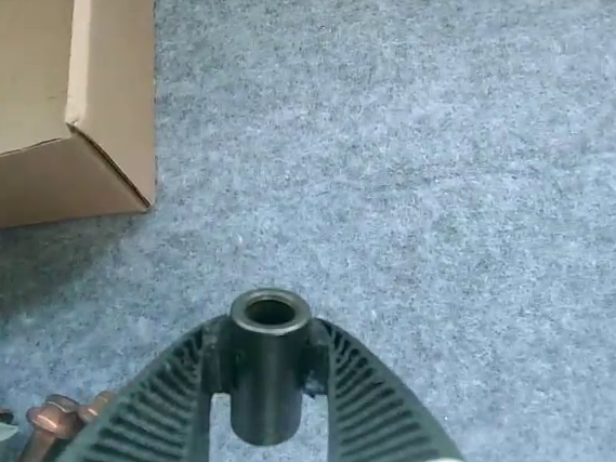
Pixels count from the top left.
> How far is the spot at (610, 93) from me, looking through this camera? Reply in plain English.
Along the camera's viewing axis, the spot at (610, 93) is 219mm out.
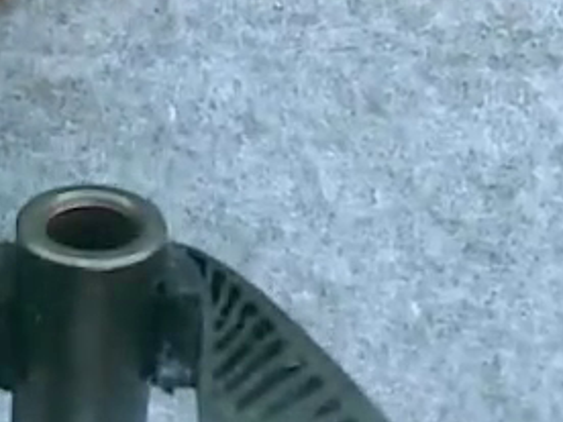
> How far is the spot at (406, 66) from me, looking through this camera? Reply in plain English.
Along the camera's viewing axis, the spot at (406, 66) is 200mm out.
